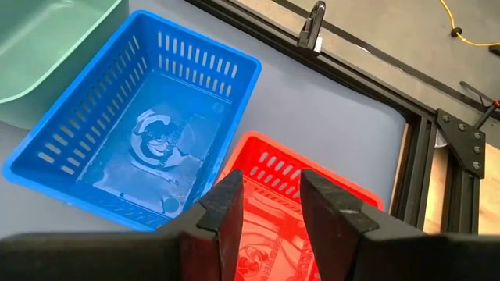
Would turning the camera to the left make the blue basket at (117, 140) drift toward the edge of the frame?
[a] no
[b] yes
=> a
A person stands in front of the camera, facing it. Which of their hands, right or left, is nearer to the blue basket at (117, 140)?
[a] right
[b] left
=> a
